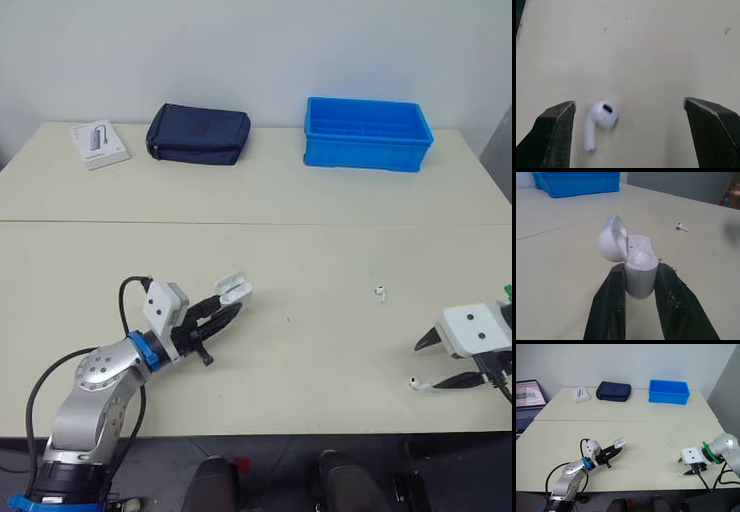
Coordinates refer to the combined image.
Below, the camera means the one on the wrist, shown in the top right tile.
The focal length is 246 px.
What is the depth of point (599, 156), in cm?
15.3
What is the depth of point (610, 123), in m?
0.147
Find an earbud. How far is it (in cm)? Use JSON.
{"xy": [601, 117], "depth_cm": 14.7}
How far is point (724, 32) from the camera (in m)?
0.168
